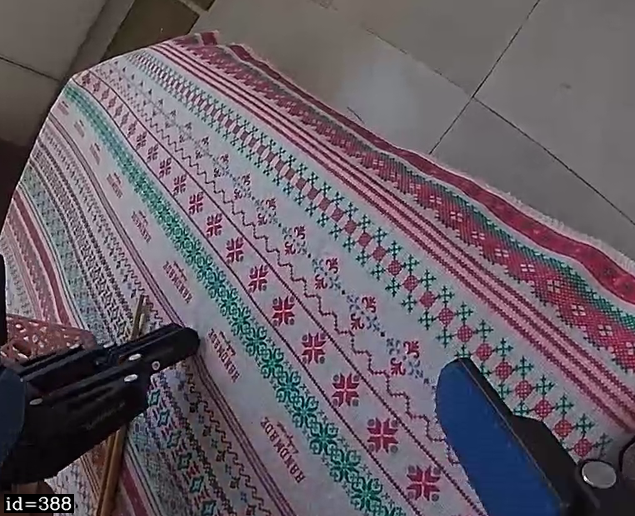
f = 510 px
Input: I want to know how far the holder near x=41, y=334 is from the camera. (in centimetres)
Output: About 36.4 cm from the camera.
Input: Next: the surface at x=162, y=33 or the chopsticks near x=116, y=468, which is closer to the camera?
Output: I'd say the chopsticks near x=116, y=468.
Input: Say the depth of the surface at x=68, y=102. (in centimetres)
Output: The surface at x=68, y=102 sits about 55.1 cm away.
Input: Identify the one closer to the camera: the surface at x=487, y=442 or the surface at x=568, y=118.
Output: Pretty sure it's the surface at x=487, y=442.
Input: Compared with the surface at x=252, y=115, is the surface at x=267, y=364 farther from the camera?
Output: no
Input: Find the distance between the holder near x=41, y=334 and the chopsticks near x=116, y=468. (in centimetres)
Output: 12.3 cm
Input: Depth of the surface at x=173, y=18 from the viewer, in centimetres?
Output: The depth is 99.4 cm.
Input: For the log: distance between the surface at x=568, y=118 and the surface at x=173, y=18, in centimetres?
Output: approx 87.0 cm
